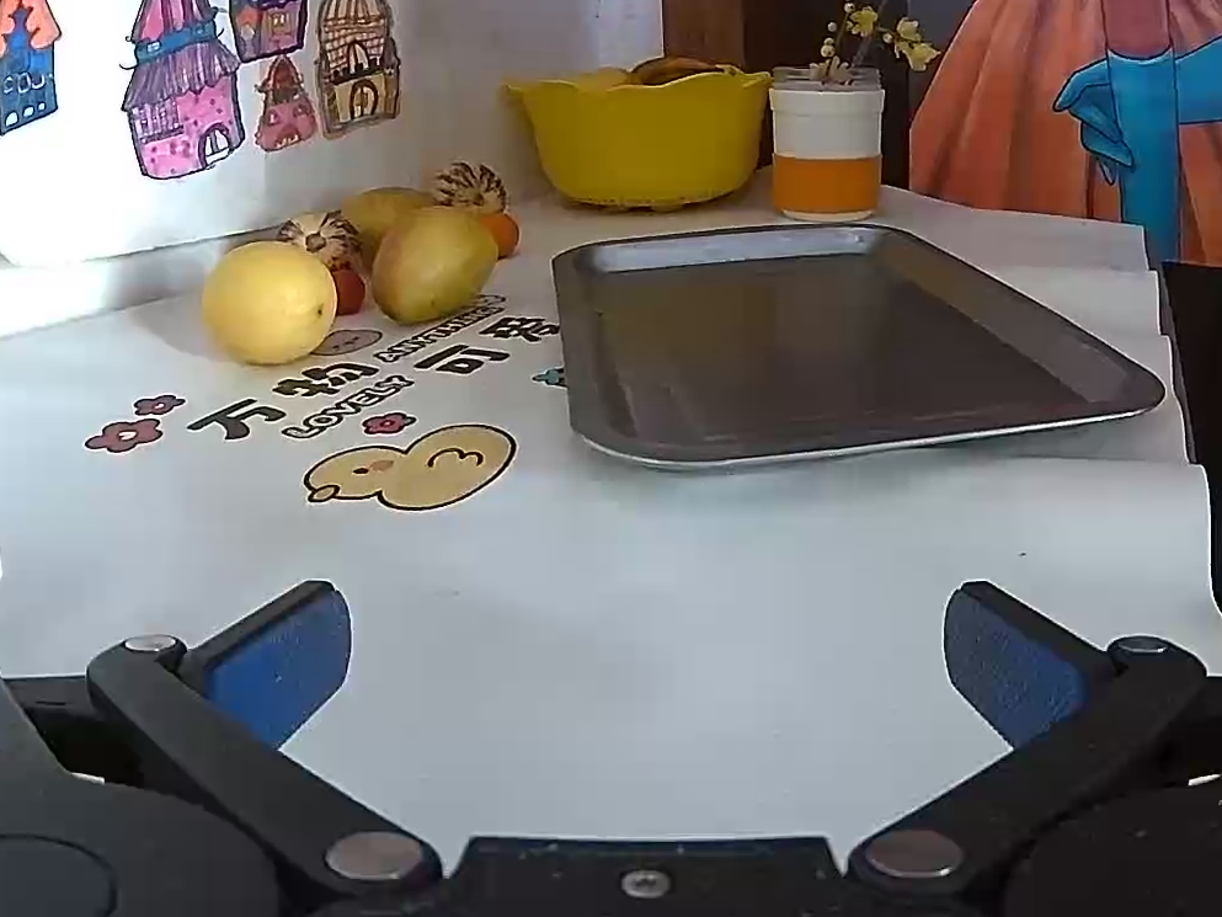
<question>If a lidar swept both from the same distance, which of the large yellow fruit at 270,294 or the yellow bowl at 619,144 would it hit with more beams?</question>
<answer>The yellow bowl</answer>
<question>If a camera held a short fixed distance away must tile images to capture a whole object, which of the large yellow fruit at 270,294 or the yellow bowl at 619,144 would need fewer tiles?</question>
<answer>The large yellow fruit</answer>
